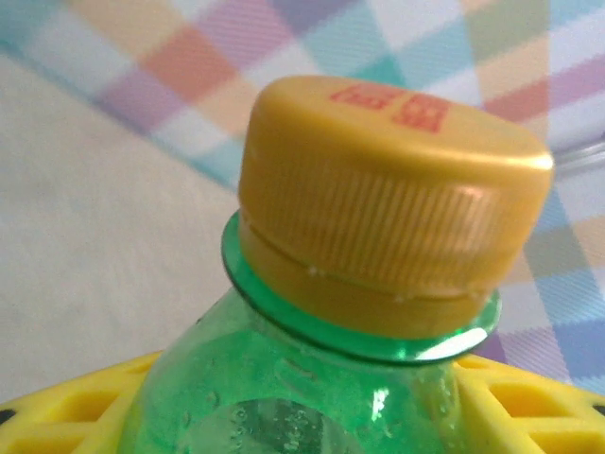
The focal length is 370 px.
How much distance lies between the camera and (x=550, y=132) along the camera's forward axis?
2.153 ft

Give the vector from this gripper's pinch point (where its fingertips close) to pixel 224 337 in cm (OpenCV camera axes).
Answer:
(-1.4, -1.6, -2.8)

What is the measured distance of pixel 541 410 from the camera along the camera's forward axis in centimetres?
6.3

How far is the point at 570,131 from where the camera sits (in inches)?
25.93

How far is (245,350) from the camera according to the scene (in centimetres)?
6.2

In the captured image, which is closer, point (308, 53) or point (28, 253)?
point (28, 253)

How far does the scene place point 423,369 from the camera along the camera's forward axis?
61 millimetres

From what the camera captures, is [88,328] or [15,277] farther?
[88,328]

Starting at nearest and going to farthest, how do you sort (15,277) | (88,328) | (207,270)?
(15,277) → (88,328) → (207,270)

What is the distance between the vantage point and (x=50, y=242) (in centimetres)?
37.5

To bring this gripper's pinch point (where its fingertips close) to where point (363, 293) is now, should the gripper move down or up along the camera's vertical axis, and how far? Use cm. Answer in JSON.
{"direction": "up", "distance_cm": 2.5}

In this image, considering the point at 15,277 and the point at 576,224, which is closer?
the point at 15,277

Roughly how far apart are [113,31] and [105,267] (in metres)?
0.262

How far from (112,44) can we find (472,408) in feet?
1.620

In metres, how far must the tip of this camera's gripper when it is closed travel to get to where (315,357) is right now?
0.037

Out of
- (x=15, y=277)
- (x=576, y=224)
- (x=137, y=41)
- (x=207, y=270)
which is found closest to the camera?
(x=15, y=277)

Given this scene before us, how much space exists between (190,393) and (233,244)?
0.027m

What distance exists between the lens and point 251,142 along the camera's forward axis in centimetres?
6.6

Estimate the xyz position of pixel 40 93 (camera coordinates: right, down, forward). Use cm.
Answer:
(-29.1, -15.3, 41.6)

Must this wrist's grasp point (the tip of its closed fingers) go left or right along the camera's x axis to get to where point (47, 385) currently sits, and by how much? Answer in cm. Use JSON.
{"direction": "left", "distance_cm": 22.8}

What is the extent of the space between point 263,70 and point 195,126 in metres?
0.142

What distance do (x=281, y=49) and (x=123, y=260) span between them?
0.318 metres

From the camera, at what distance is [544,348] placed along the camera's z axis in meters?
0.646

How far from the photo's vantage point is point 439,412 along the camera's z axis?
63 mm

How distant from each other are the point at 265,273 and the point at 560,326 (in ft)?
2.495

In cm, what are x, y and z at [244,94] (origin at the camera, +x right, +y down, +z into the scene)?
(-7.2, -18.3, 50.7)

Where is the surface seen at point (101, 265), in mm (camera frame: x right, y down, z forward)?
(-220, 42, 416)
